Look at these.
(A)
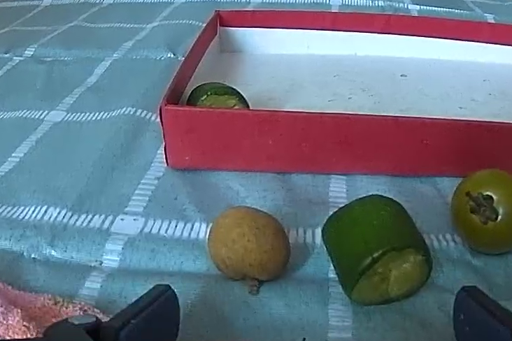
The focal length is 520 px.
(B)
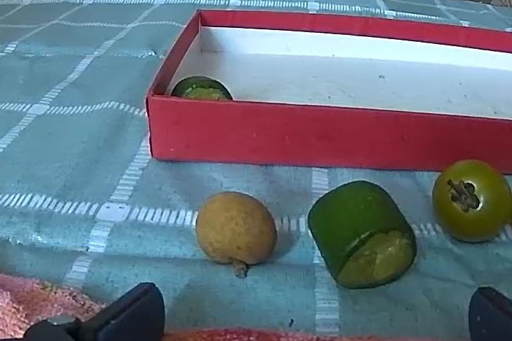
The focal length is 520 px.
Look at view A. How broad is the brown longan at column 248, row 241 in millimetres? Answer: 31 mm
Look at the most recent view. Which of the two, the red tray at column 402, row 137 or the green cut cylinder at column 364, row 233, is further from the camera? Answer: the red tray
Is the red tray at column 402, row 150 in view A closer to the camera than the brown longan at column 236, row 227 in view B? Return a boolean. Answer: false
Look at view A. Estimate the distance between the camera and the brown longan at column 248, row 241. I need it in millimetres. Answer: 176 mm
